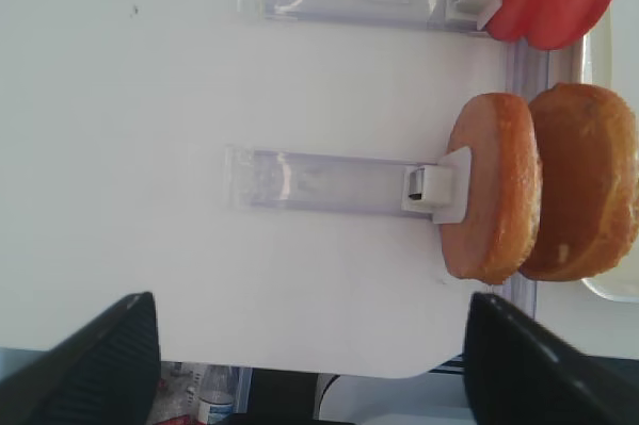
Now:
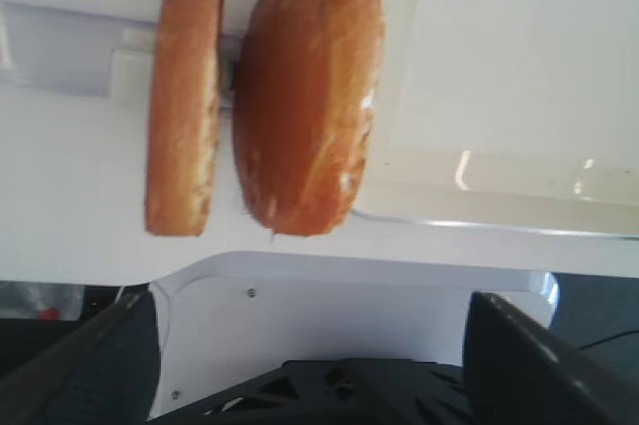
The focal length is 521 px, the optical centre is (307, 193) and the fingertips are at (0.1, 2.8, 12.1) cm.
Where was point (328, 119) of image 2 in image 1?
[614, 166]
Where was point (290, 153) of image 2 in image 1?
[578, 203]
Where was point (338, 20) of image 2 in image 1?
[605, 109]
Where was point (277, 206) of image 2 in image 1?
[569, 248]
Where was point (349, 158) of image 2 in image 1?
[632, 193]
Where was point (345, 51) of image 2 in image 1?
[616, 125]
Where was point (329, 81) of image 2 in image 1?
[608, 143]
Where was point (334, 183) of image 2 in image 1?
[625, 212]
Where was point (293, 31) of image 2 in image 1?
[559, 132]
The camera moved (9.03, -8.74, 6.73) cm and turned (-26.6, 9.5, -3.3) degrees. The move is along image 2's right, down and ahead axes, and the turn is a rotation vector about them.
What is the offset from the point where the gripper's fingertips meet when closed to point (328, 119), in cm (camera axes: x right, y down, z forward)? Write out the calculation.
Match in image 1: (614, 166)
Lens distortion: small
Without the rotation = (614, 166) rotated by (26.6, -9.5, 3.3) degrees = (545, -71)
Disparity in x = 545 − 328 = 217 px
Pixels from centre = 545 − 307 = 238 px
Depth = (focal length × move right − pixels from centre × move ahead) ÷ disparity = (521 × 9.03 − 238 × 6.73) ÷ 217 = (4704.63 − 1601.74) ÷ 217 = 3102.89 ÷ 217 = 14.3 cm
Right of the camera = (x − centre x) × depth ÷ focal length = (328 − 307) × 14.3 ÷ 521 = 0.6 cm
Down from the camera = (y − centre y) × depth ÷ focal length = (119 − 193) × 14.3 ÷ 521 = -2.0 cm
From the fingertips = (right, down, depth) − fingertips = (0.6, -2.0, 14.3) − (0.1, 2.8, 12.1) = (0.5, -4.8, 2.2) cm
Between the fingers? no
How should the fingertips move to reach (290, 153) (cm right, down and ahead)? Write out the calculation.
Match in image 1: (578, 203)
Lens distortion: small
Without the rotation = (578, 203) rotated by (26.6, -9.5, 3.3) degrees = (501, -33)
Disparity in x = 501 − 290 = 211 px
Pixels from centre = 501 − 307 = 194 px
Depth = (focal length × move right − pixels from centre × move ahead) ÷ disparity = (521 × 9.03 − 194 × 6.73) ÷ 211 = (4704.63 − 1305.62) ÷ 211 = 3399.01 ÷ 211 = 16.1 cm
Right of the camera = (x − centre x) × depth ÷ focal length = (290 − 307) × 16.1 ÷ 521 = -0.5 cm
Down from the camera = (y − centre y) × depth ÷ focal length = (153 − 193) × 16.1 ÷ 521 = -1.2 cm
From the fingertips = (right, down, depth) − fingertips = (-0.5, -1.2, 16.1) − (0.1, 2.8, 12.1) = (-0.6, -4.0, 4.0) cm
Between the fingers? no
